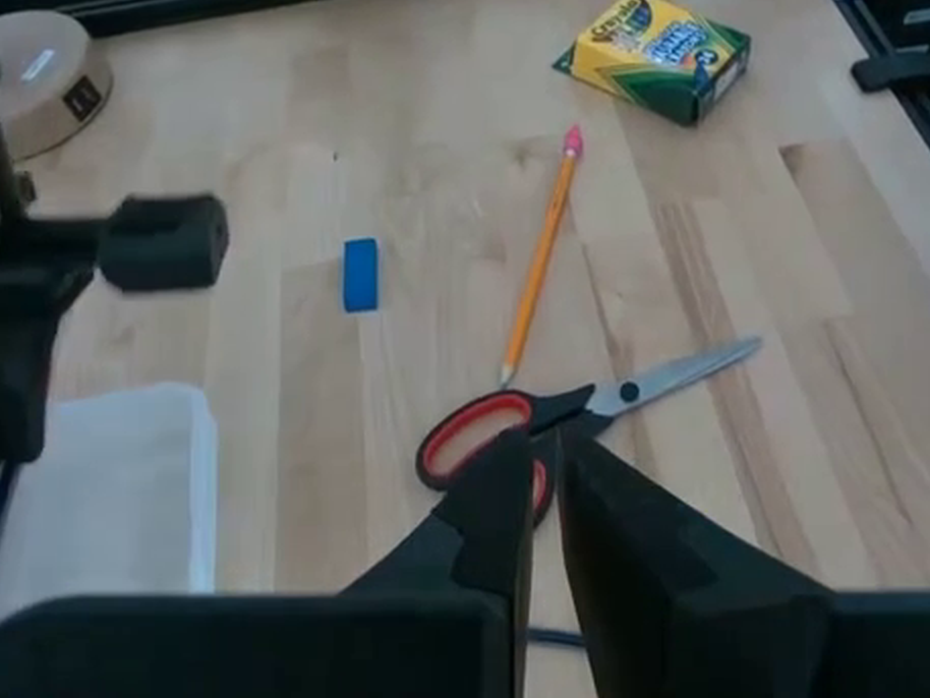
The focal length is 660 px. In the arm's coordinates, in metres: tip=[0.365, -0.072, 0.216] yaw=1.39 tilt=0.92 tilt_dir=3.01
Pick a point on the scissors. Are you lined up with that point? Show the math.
Scissors: pixel (595, 403)
Spot straight below the gripper: (549, 654)
Gap right in the image ≈ 0.031 m
Gap up in the image ≈ 0.119 m
Image right, in the arm's axes = (cos(yaw), sin(yaw)) = (cos(1.39), sin(1.39)) = (0.180, 0.984)
Image up, in the arm's axes = (-sin(yaw), cos(yaw)) = (-0.984, 0.180)
Move = gap right × image right + gap up × image up = 0.031 × (0.180, 0.984) + 0.119 × (-0.984, 0.180) = (-0.112, 0.052) m
New position = tip + move = (0.365, -0.072) + (-0.112, 0.052) = (0.253, -0.020) m
Length of the move = √((-0.112)² + 0.052²) = 0.123 m
Lined up (within 0.02 m)? 0.123 ≥ 0.02, so no
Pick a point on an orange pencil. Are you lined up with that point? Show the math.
Orange pencil: pixel (572, 147)
Spot straight below the gripper: (549, 654)
Gap right in the image ≈ 0.033 m
Gap up in the image ≈ 0.308 m
Image right, in the arm's axes = (cos(yaw), sin(yaw)) = (cos(1.39), sin(1.39)) = (0.180, 0.984)
Image up, in the arm's axes = (-sin(yaw), cos(yaw)) = (-0.984, 0.180)
Move = gap right × image right + gap up × image up = 0.033 × (0.180, 0.984) + 0.308 × (-0.984, 0.180) = (-0.297, 0.088) m
New position = tip + move = (0.365, -0.072) + (-0.297, 0.088) = (0.068, 0.016) m
Length of the move = √((-0.297)² + 0.088²) = 0.310 m
Lined up (within 0.02 m)? 0.310 ≥ 0.02, so no
